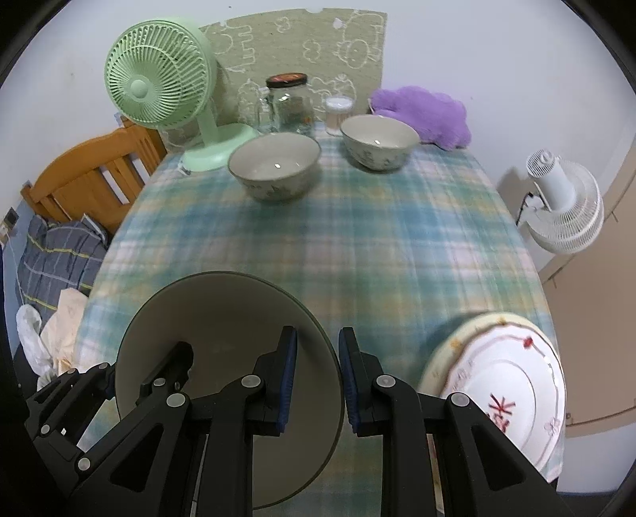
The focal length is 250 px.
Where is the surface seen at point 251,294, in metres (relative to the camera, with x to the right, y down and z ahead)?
(-0.034, 0.012, 0.127)

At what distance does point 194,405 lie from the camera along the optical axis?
6.7 centimetres

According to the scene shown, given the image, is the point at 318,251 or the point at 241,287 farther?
the point at 318,251

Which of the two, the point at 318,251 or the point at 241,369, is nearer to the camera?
the point at 241,369

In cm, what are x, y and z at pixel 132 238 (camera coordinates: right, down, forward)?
(-30.5, -5.6, 32.1)

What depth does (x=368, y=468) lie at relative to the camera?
0.166m

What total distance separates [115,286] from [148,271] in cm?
6.9

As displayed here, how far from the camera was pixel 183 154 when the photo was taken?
415mm

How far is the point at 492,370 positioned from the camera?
0.178 metres

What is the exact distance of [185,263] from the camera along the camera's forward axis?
0.289 m

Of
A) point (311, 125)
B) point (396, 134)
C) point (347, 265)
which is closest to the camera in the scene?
point (347, 265)

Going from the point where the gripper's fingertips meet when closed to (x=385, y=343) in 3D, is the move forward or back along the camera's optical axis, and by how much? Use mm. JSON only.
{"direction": "forward", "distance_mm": 100}

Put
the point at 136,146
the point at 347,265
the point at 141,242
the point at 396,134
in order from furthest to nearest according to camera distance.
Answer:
the point at 136,146 > the point at 396,134 > the point at 141,242 > the point at 347,265

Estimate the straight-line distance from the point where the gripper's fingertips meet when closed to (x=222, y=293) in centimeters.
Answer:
5.9

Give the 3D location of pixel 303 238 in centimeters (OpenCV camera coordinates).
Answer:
(-1.5, -4.1, 30.0)

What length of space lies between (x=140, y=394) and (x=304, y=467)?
0.293 ft

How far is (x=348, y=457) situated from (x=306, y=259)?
0.218 metres

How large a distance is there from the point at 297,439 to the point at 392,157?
34.5cm

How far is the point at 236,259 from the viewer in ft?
0.945

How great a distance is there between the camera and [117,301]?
0.262 metres

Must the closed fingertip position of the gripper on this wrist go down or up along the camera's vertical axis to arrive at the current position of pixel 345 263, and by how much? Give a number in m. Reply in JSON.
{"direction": "up", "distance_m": 0.047}

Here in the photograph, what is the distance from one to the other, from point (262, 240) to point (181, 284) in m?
0.185

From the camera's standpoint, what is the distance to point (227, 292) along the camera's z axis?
130 mm

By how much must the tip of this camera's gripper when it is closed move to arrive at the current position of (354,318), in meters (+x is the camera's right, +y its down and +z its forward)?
(0.038, 0.010, 0.116)

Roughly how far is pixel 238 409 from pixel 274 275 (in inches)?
8.50

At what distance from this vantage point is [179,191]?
1.220ft

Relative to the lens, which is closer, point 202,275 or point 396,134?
point 202,275
